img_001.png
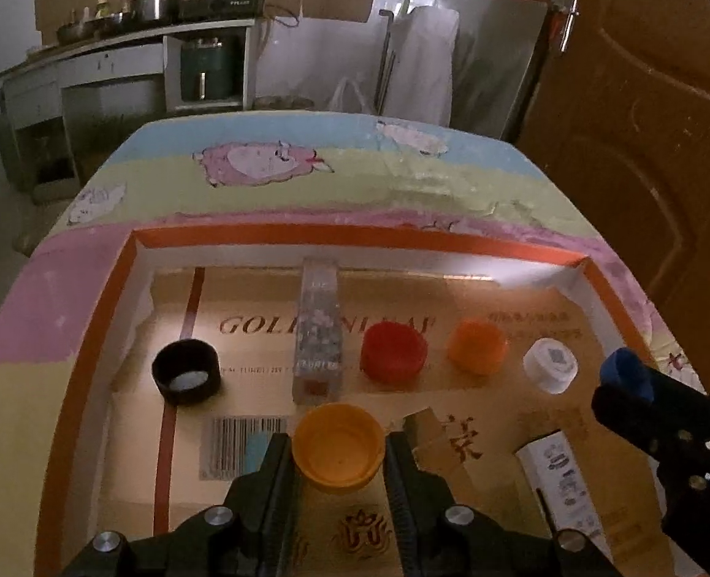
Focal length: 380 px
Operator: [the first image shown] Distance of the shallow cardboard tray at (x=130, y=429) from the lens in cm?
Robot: 13.0 cm from the camera.
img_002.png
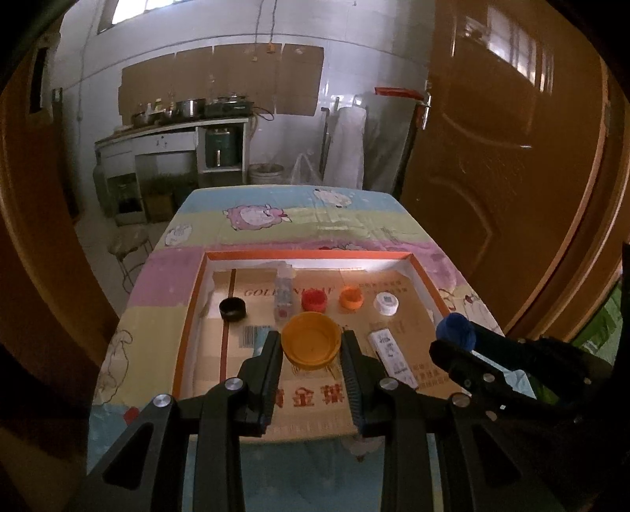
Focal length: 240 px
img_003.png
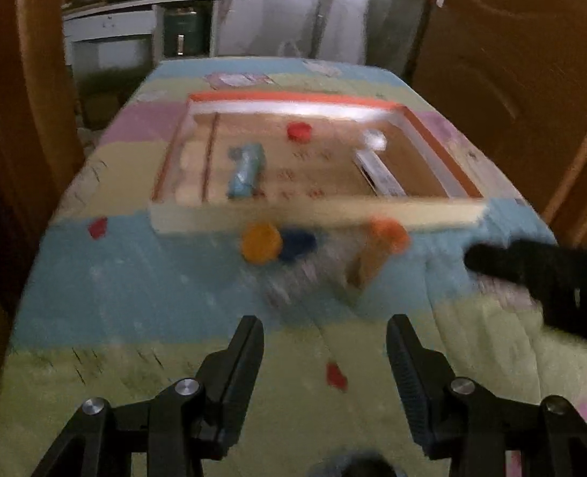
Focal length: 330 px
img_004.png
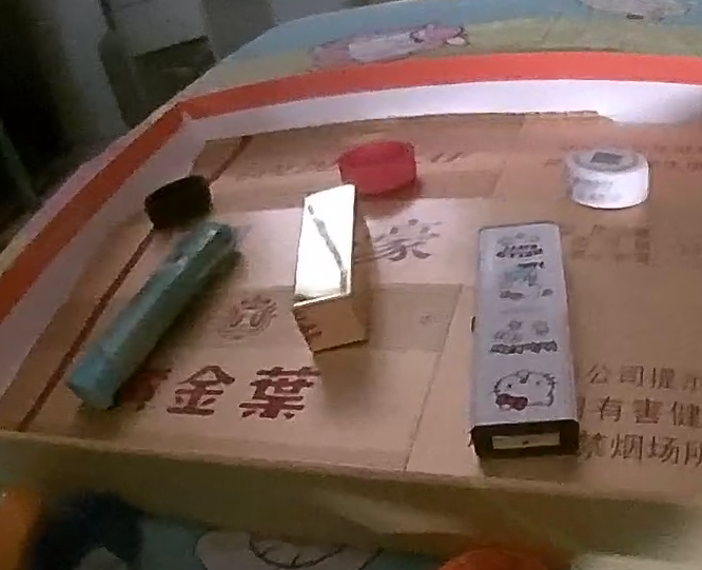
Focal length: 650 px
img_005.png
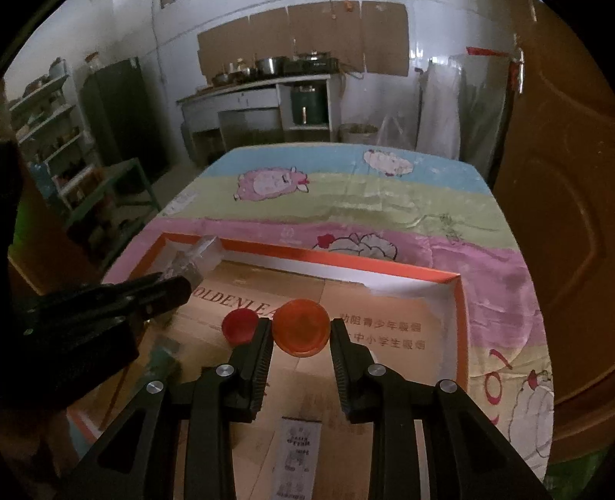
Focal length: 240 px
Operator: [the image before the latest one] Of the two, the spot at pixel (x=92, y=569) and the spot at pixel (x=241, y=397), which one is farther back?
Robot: The more distant is the spot at pixel (x=241, y=397).
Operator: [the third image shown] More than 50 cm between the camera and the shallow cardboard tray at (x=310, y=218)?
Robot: no
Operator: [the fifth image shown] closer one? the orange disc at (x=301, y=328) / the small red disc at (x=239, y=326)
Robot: Looks like the orange disc.
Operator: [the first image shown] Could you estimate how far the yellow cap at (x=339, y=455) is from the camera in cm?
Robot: Estimated at 11.2 cm.
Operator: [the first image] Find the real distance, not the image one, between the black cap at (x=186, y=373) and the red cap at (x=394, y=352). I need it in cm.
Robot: Just about 9.4 cm.
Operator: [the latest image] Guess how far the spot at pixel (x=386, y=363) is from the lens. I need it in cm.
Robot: Estimated at 14.7 cm.
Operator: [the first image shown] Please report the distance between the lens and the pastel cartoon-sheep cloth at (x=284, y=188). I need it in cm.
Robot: It's 29.5 cm away.
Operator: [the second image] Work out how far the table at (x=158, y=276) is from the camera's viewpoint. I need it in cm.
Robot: I'd say 29.2 cm.
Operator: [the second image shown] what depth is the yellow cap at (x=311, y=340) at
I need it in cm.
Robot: 11.9 cm from the camera.
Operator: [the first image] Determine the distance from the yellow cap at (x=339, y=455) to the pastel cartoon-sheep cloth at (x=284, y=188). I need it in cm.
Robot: Around 23.4 cm.
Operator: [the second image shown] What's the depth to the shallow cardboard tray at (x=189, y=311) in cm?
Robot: Close to 22.5 cm.
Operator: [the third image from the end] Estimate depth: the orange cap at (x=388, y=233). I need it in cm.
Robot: Depth: 25.5 cm.
